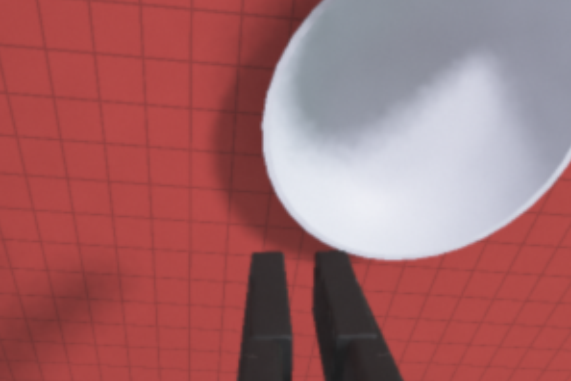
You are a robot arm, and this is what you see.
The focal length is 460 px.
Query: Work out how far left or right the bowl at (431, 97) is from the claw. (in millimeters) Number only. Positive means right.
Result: 68
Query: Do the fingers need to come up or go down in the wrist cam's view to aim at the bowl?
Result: up
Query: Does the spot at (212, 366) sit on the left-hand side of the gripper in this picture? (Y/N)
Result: Y
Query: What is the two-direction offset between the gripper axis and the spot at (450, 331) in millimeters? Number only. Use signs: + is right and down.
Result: 118, 126
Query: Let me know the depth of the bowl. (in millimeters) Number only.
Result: 208
